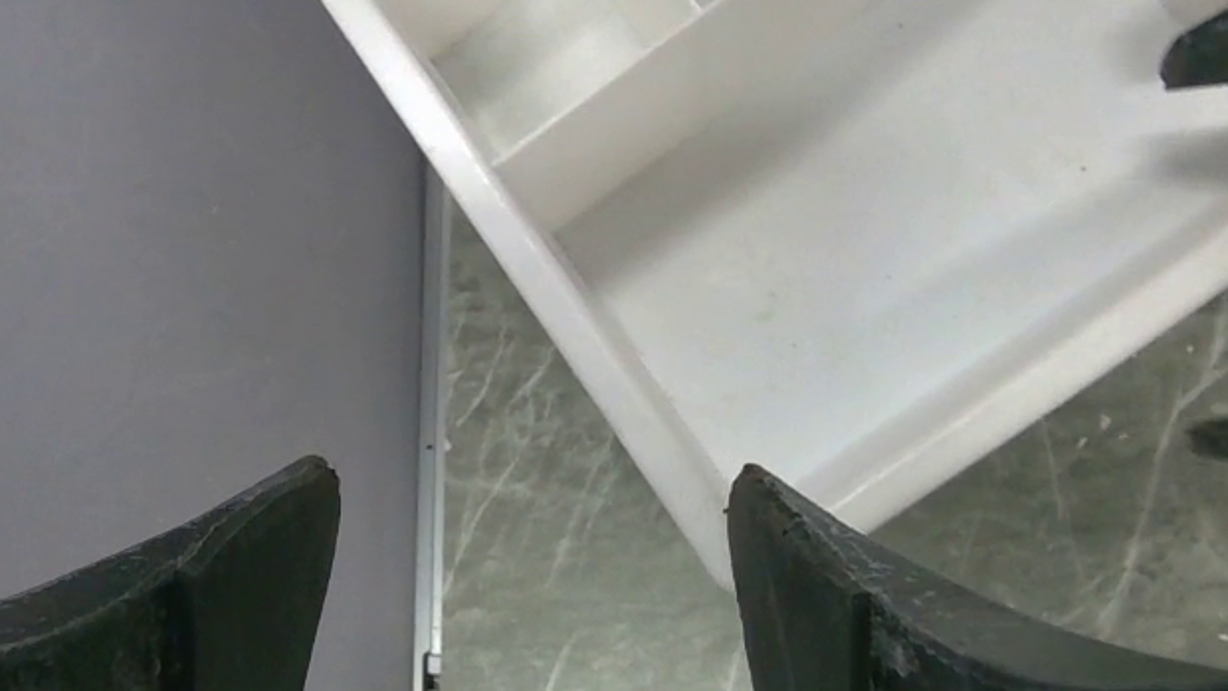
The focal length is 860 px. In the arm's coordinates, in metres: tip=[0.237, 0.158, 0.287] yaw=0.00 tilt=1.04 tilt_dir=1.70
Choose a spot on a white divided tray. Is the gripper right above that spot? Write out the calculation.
White divided tray: at (842, 187)
Where the gripper would land: (598, 483)
Offset right in the image: about 0.062 m
Offset up in the image: about 0.074 m
Image right, in the arm's axes = (cos(yaw), sin(yaw)) = (cos(0.00), sin(0.00)) = (1.000, 0.000)
Image up, in the arm's axes = (-sin(yaw), cos(yaw)) = (0.000, 1.000)
Move = offset right * image right + offset up * image up = 0.062 * (1.000, 0.000) + 0.074 * (0.000, 1.000) = (0.062, 0.074) m
Target = tip + move = (0.237, 0.158) + (0.062, 0.074) = (0.299, 0.232) m
Length of the move = sqrt(0.062^2 + 0.074^2) = 0.097 m
Lined up (within 0.02 m)? 0.097 >= 0.02, so no
